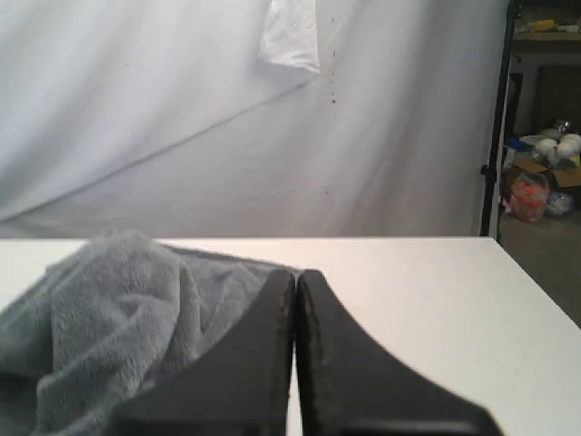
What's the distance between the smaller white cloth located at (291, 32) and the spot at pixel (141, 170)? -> The distance is about 21.0 inches.
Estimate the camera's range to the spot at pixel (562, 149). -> Somewhere near 118.4 inches.
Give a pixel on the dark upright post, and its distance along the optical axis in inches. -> (497, 118), 47.4 inches
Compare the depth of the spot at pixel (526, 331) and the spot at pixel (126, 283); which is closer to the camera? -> Going with the spot at pixel (126, 283).
